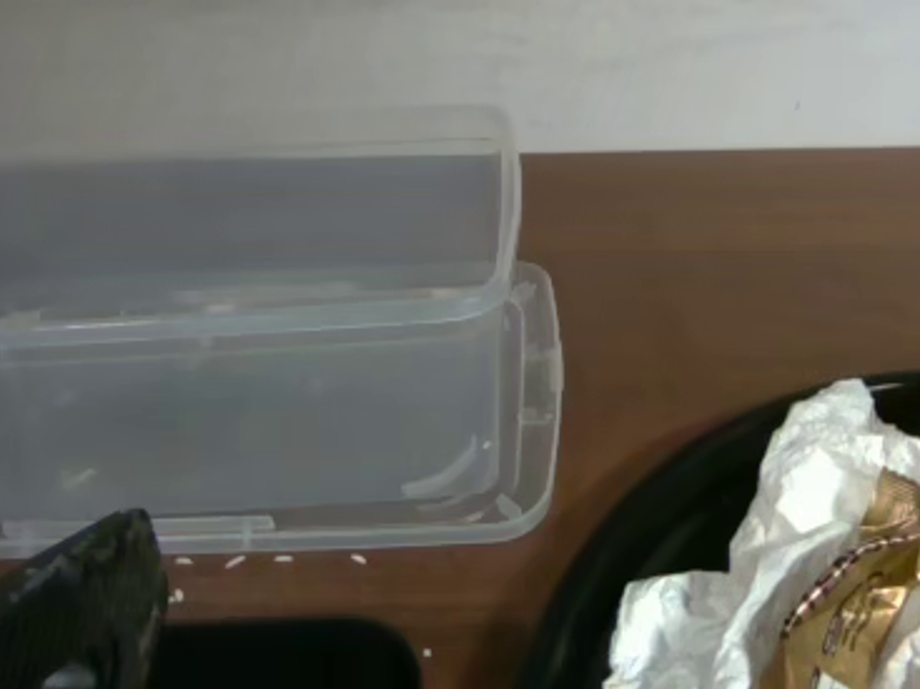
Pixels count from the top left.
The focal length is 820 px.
- For alignment with the tub at (211,352), would you move the gripper left or right? If it isn't there, say "skip".
= left
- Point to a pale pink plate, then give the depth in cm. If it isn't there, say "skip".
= skip
